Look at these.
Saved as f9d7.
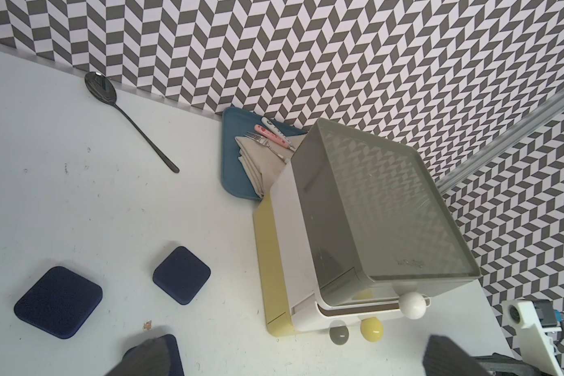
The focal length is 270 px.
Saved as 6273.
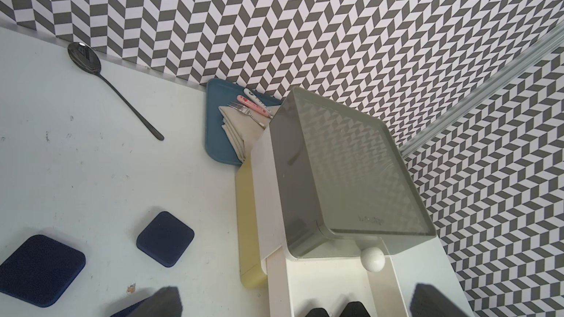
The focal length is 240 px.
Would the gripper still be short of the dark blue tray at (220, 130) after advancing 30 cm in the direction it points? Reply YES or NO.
YES
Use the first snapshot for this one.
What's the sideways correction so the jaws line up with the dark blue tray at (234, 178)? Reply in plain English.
Something like 8.8 cm to the left.
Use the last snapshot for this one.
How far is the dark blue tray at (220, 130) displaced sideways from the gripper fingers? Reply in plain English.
It's 13.0 cm to the left.
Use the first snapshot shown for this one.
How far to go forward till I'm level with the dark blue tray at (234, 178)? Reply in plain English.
I'd say 39.3 cm.
